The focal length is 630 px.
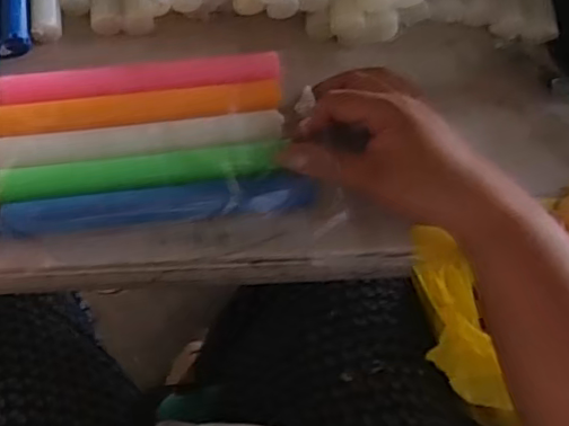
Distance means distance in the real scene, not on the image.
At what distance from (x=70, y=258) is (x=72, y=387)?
17.8 centimetres

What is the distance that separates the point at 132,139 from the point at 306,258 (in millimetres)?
132

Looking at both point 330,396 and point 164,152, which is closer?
point 164,152

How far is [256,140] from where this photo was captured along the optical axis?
404mm

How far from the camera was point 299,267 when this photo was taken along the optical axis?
16.67 inches

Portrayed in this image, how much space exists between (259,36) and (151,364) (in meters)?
0.871

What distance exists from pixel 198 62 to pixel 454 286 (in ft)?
0.732

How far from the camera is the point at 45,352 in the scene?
0.511m

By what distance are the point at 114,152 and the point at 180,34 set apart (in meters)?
0.123

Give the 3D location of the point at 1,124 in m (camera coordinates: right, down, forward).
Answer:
(-0.178, -0.055, 0.368)

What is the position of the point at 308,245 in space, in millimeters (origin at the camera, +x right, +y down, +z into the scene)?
(11, 19, 408)

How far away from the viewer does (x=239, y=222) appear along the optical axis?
402 mm

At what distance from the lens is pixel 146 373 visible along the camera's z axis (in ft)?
3.911

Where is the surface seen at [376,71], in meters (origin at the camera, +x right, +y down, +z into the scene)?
(0.056, -0.094, 0.438)

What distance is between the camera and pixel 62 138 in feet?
1.223

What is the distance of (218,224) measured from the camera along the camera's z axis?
0.401 meters

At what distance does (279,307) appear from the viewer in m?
0.649

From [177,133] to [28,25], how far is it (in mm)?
137

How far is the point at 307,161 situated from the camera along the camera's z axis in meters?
0.404
